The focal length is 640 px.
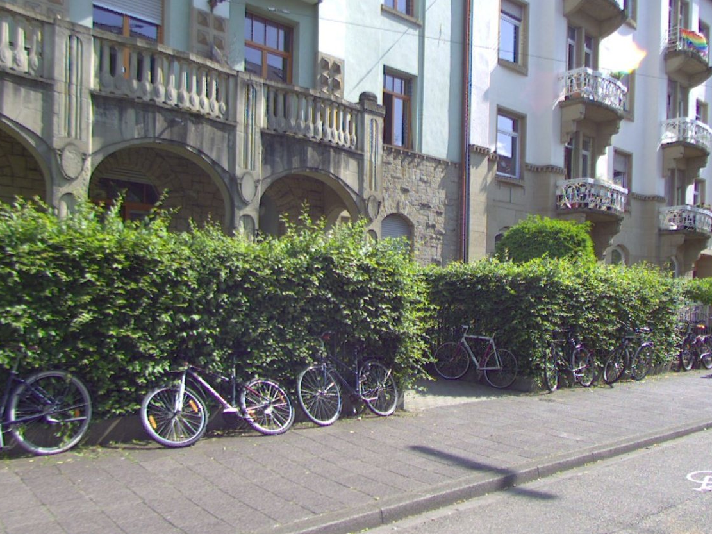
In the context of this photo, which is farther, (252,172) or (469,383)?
(252,172)

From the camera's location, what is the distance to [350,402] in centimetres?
775

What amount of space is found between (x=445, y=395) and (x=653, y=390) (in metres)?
3.97

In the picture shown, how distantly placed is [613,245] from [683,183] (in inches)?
247

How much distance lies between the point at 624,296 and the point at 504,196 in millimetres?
8273

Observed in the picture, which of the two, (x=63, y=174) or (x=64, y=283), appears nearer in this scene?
(x=64, y=283)

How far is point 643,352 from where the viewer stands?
504 inches

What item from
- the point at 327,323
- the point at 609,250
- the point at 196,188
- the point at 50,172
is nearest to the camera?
the point at 327,323

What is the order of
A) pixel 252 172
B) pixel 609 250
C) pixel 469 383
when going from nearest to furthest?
1. pixel 469 383
2. pixel 252 172
3. pixel 609 250

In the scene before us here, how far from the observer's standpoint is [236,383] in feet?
21.6

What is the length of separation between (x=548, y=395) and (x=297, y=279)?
16.3ft

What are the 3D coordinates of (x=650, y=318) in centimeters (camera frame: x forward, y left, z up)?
(1308, -598, -101)

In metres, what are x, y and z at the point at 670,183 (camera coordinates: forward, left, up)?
(27.51, -13.26, 3.35)

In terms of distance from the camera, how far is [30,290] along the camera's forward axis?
542 centimetres

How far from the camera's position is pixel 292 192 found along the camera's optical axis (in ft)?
46.0

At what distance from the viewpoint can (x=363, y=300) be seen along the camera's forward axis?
7.77m

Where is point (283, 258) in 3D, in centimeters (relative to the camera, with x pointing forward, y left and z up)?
(717, 82, 9)

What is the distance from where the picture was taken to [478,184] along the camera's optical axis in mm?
18829

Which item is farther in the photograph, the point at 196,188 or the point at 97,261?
the point at 196,188

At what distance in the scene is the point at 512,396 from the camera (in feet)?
31.5

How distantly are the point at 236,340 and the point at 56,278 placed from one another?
2.01m

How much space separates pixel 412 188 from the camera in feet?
56.6

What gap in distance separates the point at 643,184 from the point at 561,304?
17.7 metres
